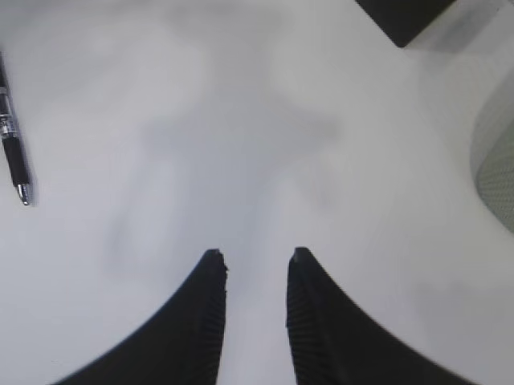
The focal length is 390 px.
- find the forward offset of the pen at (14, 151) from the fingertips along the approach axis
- about 196 mm
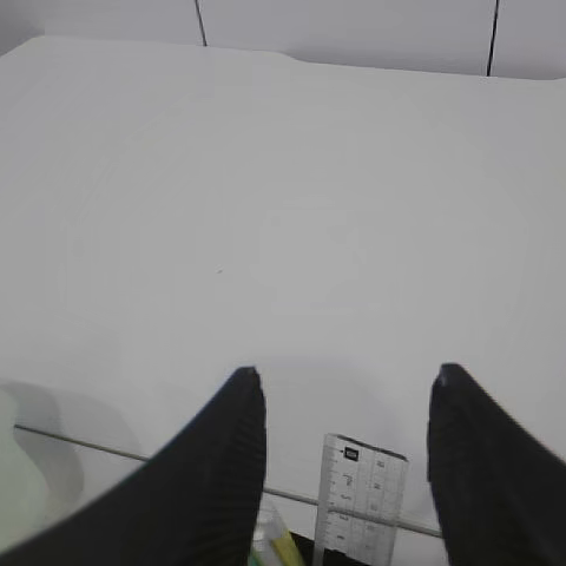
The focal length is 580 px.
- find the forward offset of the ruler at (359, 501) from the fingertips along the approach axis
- about 60 mm
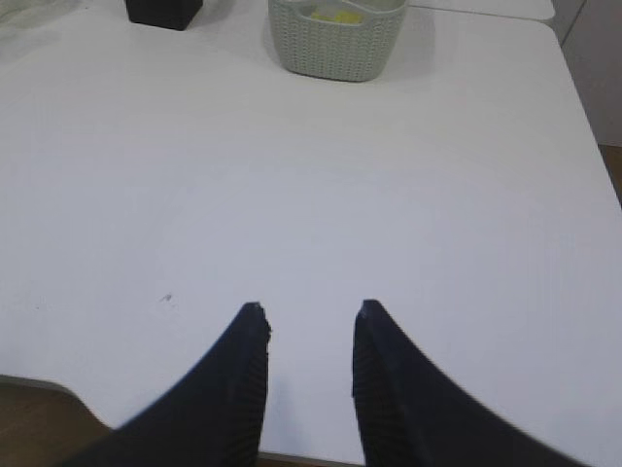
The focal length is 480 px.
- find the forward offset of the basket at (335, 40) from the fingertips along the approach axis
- about 435 mm
